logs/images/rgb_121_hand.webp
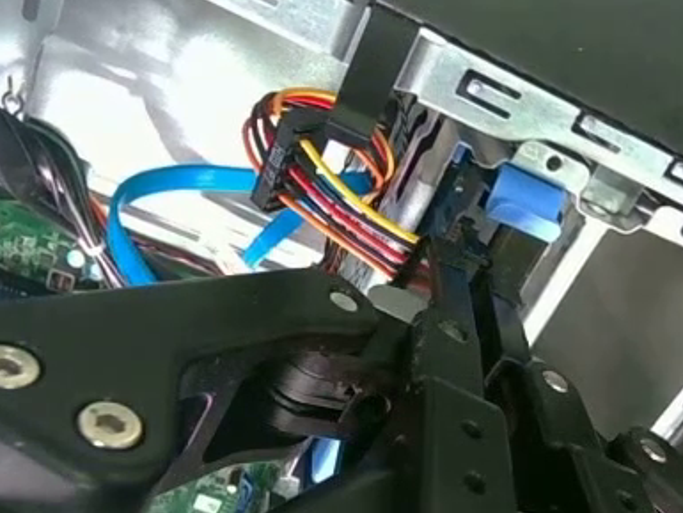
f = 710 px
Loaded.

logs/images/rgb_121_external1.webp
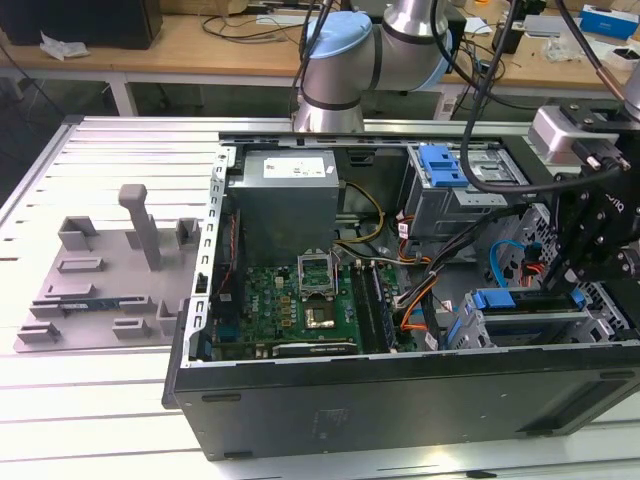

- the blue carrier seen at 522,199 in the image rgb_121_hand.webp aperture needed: 0.017 metres
